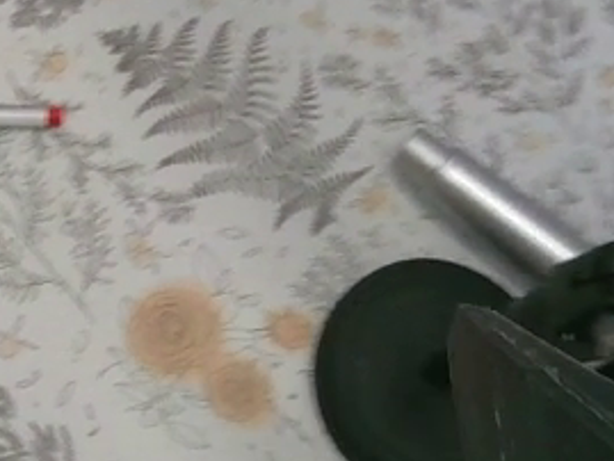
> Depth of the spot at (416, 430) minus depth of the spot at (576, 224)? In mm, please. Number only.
-69
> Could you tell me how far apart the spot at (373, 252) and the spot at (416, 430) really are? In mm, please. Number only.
92
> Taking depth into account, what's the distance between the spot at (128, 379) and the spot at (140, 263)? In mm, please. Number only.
56
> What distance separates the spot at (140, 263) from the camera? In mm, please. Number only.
431
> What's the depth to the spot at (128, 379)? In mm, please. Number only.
413
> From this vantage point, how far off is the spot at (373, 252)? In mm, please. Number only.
456
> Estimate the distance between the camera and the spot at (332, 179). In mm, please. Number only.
465
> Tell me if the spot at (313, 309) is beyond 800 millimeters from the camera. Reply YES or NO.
NO
